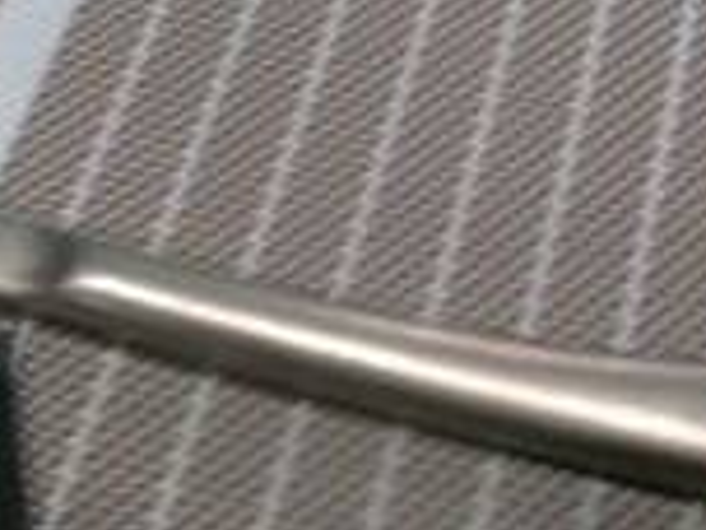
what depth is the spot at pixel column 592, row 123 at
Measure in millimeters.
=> Its depth is about 148 millimeters.
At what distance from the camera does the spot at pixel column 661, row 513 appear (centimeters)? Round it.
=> I'd say 13 centimeters.
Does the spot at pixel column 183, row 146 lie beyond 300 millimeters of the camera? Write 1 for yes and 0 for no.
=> 0
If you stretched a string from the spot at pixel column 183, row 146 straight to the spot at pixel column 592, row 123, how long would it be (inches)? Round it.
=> I get 2 inches.
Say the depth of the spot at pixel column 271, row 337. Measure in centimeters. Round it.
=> 13 centimeters.
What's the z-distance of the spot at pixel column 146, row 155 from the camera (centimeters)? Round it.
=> Close to 14 centimeters.
